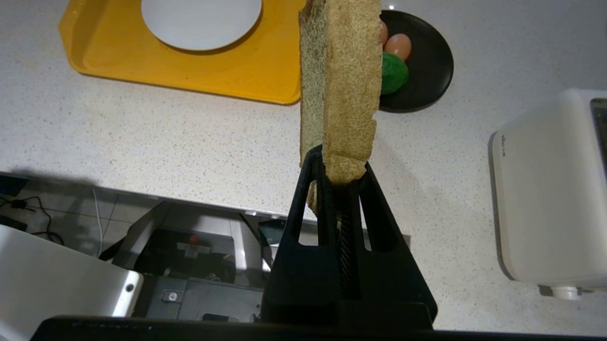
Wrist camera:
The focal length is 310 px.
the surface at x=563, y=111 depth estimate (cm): 35.2
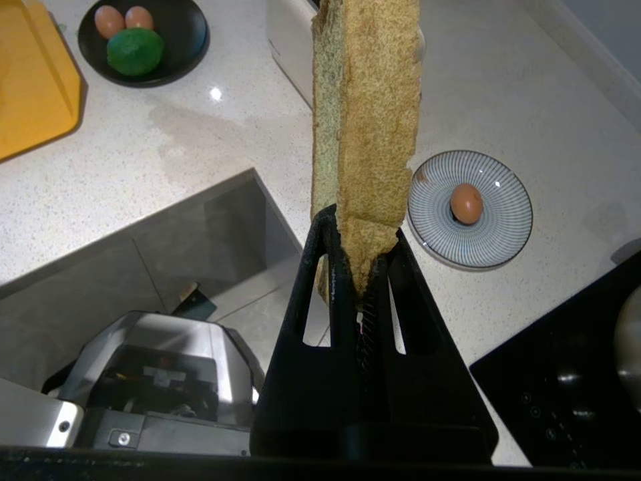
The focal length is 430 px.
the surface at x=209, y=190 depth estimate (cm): 63.1
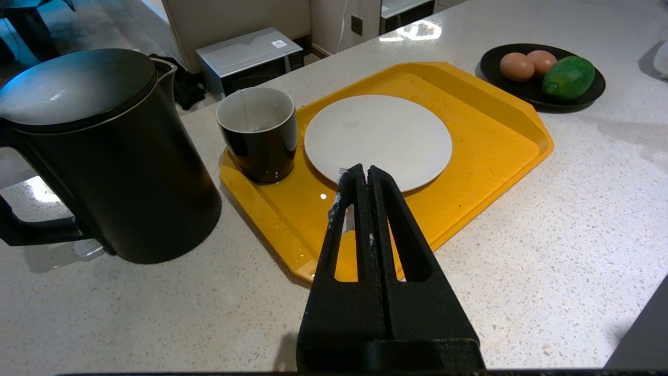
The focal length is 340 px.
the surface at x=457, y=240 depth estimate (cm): 39.0
